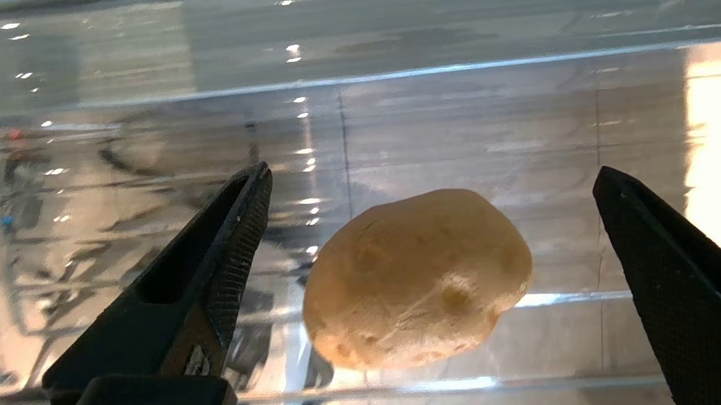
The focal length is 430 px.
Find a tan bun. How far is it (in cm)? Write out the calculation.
Location: (423, 269)
Endpoints: (395, 202), (436, 359)
Size in pixels = sqrt((436 - 395)^2 + (359 - 202)^2) = 162 px
Physical size: about 5.7 cm
Depth = focal length * physical size / size in pixels = 430 * 5.7 / 162 = 15.1 cm
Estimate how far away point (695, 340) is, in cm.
7.9
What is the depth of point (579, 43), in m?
0.195
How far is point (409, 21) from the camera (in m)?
0.201
